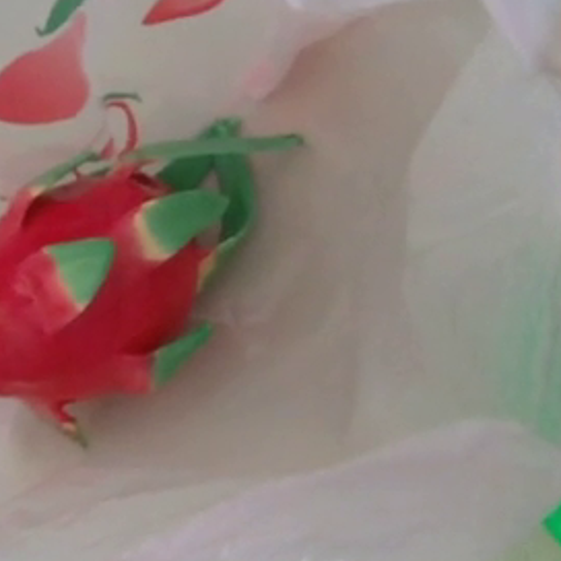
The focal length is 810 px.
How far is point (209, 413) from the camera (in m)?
0.374
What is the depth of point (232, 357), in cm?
38.0
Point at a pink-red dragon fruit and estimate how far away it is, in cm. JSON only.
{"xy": [69, 306], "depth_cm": 30.9}
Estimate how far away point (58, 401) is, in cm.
33.9
